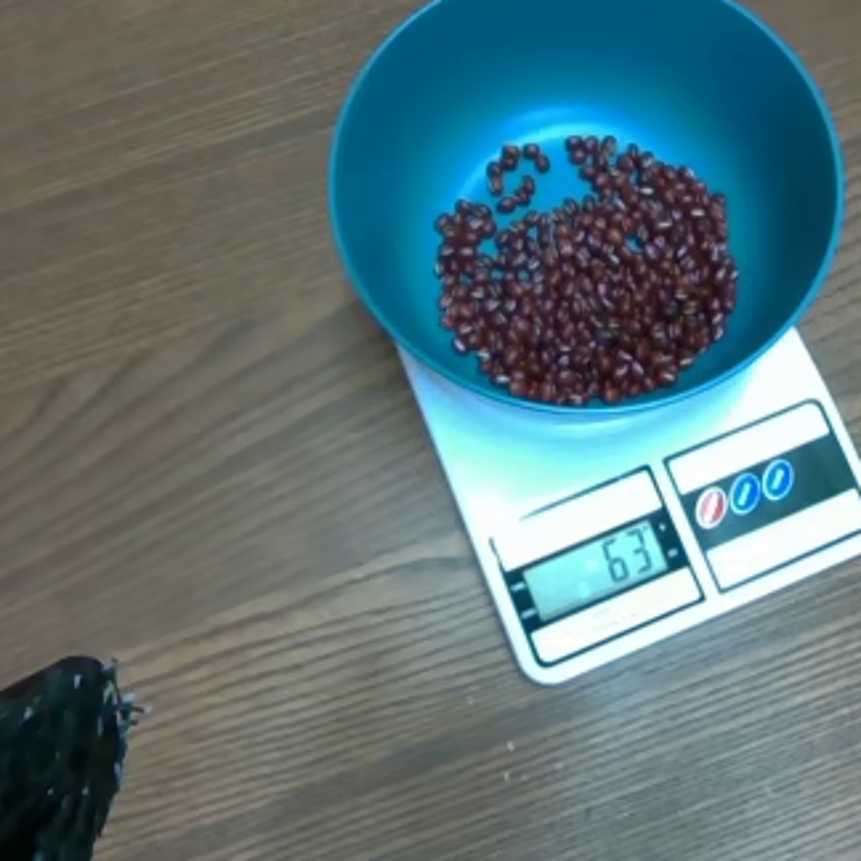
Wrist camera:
[INFO] lateral correction for the display located at (612, 562): right
[INFO] tool tip to the scale located at (649, 516) along axis (centimeters): 20.9
[INFO] side offset from the fingertips to the scale located at (649, 516) (centimeters): 4.1 to the right
[INFO] the display located at (612, 562) offset from fingertips along pointing direction (centimeters): 19.8
